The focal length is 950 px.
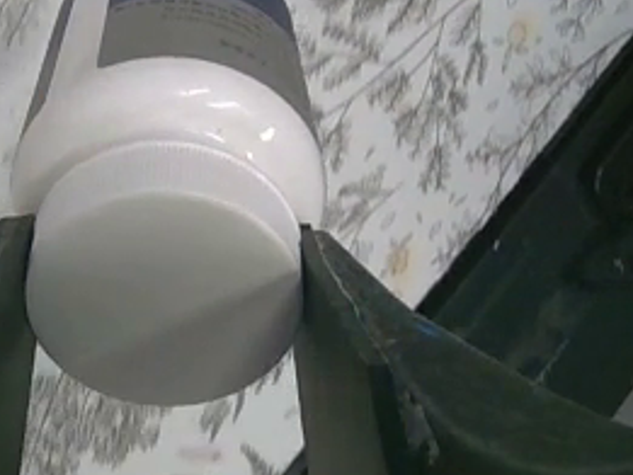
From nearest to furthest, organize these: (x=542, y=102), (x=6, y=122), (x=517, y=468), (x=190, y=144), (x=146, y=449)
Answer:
1. (x=517, y=468)
2. (x=190, y=144)
3. (x=6, y=122)
4. (x=146, y=449)
5. (x=542, y=102)

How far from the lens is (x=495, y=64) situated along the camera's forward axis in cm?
36.0

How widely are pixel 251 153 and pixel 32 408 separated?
0.586 feet

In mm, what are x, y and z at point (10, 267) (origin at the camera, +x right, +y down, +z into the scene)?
(-39, 4, 120)

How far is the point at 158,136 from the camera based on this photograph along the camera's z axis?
13.3 centimetres

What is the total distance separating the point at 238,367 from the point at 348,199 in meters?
0.20

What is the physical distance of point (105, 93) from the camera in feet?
0.44

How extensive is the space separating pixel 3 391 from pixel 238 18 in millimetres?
74

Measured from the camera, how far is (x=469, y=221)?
372 millimetres

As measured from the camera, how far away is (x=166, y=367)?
0.443ft

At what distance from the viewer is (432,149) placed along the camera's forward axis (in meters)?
0.35

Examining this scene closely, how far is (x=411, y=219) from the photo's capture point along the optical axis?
13.98 inches

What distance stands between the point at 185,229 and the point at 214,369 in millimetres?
23

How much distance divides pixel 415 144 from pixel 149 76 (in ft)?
0.72

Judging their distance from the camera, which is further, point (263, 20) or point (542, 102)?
point (542, 102)

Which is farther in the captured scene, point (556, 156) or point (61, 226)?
point (556, 156)

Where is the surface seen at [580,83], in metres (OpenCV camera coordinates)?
(0.103, -0.061, 0.389)

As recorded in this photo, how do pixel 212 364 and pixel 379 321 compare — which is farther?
pixel 212 364

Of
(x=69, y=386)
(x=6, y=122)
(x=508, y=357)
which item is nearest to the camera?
(x=6, y=122)

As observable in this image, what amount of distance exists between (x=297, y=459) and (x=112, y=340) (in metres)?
0.24

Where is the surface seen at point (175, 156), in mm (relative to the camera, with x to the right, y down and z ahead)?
(-19, -11, 126)

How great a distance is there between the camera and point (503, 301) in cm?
39.6

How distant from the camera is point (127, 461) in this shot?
1.016 ft
